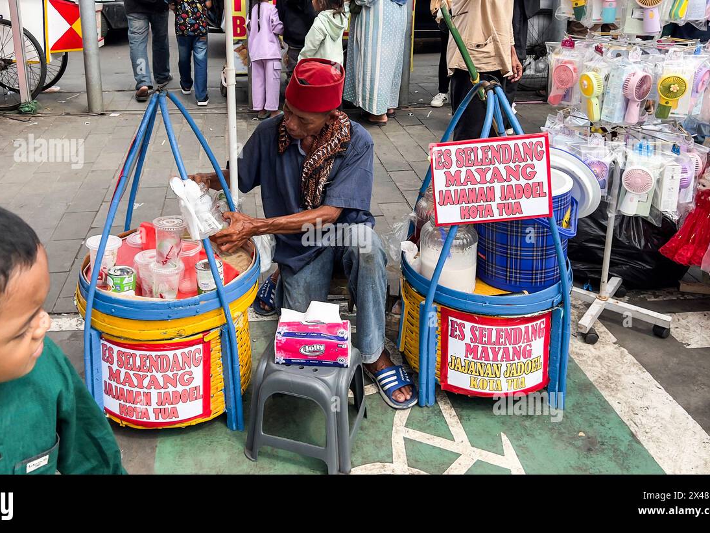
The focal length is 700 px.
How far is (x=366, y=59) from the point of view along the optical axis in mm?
6775

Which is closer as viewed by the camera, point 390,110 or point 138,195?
point 138,195

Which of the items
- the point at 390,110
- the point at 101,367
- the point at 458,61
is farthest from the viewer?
the point at 390,110

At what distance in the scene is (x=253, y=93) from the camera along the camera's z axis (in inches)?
276

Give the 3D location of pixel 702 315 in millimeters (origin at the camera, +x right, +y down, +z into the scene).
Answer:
(1866, 261, 3828)

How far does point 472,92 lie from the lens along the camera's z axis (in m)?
2.89

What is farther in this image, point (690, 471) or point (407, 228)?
point (407, 228)

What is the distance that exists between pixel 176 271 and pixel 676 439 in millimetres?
2062

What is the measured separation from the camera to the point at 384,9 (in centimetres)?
657

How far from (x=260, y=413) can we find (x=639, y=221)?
2.52m

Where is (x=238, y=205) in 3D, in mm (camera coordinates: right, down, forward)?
(-524, -274, 3144)

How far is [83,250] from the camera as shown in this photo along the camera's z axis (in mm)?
4301

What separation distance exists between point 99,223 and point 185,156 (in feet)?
5.36

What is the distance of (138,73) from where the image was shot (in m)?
7.59

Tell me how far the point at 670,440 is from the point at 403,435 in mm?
1049

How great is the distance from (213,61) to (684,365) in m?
8.33

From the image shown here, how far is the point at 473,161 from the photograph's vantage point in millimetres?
2600

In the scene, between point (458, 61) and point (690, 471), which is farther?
point (458, 61)

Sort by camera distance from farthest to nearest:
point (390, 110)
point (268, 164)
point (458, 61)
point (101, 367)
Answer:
1. point (390, 110)
2. point (458, 61)
3. point (268, 164)
4. point (101, 367)

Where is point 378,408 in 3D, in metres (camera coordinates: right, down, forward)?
(0.10, 0.60, 2.97)

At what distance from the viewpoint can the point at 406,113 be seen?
24.9 feet

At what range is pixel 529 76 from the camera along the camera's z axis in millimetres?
8330

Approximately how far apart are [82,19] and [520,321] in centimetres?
578
